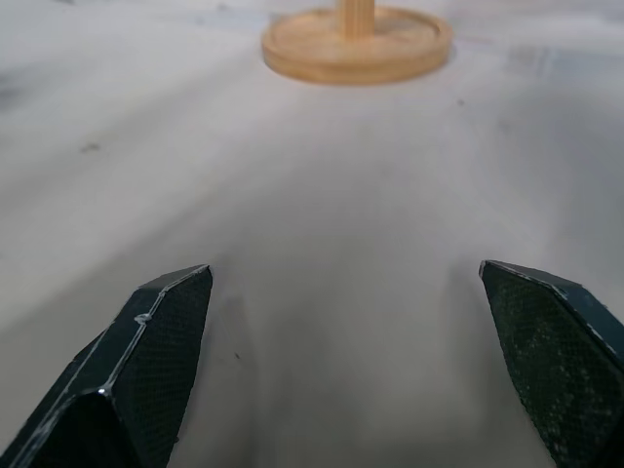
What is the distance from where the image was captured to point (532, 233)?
12.0 centimetres

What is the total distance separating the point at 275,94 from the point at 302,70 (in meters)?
0.03

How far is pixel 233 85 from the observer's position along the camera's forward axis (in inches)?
8.64

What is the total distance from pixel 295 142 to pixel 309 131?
1.2cm

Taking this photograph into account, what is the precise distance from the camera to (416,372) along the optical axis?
0.302ft

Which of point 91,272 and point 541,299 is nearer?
point 541,299

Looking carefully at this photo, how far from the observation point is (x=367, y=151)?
0.16 metres

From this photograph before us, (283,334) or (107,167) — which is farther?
(107,167)

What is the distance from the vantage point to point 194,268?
0.09 meters

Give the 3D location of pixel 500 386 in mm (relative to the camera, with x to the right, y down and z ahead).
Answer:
(46, 36, 90)

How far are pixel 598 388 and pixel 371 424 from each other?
0.04 m

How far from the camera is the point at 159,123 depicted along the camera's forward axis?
7.42 inches

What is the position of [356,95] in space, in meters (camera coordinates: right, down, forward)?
(0.026, -0.074, 0.204)

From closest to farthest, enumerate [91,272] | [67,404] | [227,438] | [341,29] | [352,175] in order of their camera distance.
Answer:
1. [67,404]
2. [227,438]
3. [91,272]
4. [352,175]
5. [341,29]

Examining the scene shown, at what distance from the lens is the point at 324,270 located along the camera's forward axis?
0.12m

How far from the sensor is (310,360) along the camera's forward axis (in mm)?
96

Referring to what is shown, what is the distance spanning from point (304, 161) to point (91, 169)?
0.09m

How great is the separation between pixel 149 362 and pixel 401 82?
0.20m

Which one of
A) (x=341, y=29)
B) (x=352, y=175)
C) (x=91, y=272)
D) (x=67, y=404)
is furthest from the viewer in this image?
(x=341, y=29)

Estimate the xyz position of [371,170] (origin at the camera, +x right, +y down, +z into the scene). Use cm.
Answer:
(2.6, -2.5, 15.1)

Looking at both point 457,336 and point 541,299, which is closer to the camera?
point 541,299

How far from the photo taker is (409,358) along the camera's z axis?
95mm
